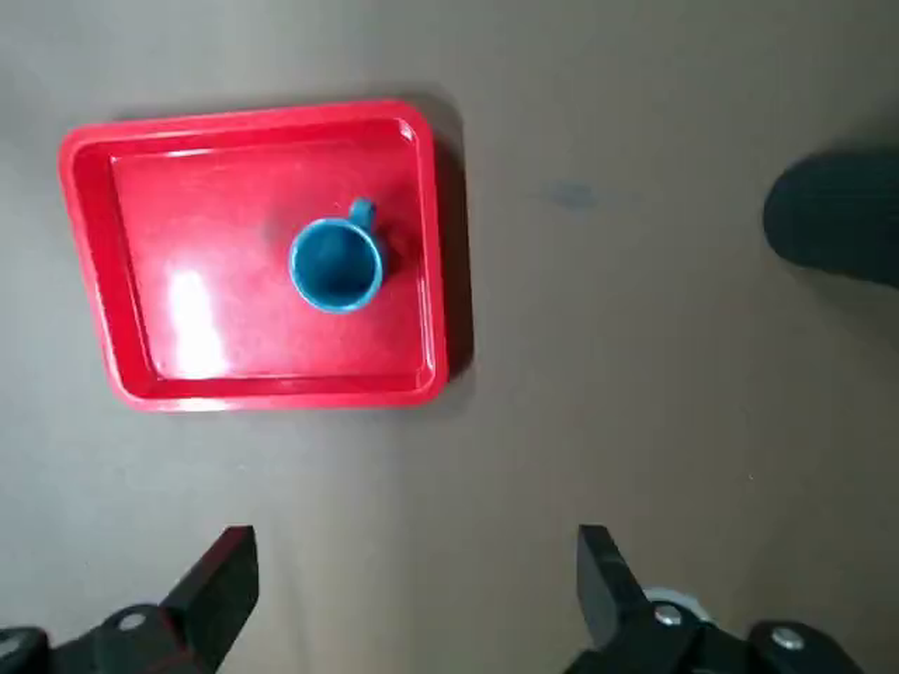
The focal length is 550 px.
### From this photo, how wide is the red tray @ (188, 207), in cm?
32.9 centimeters

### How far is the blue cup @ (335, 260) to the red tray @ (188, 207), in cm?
14.8 centimeters

